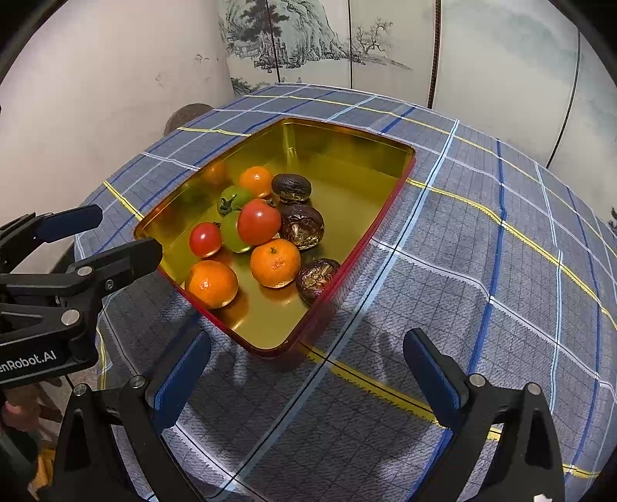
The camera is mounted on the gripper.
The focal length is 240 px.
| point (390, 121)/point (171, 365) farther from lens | point (390, 121) |
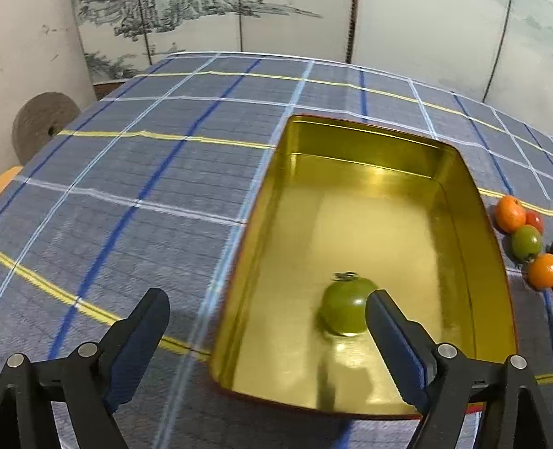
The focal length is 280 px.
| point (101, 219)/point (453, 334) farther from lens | point (101, 219) |
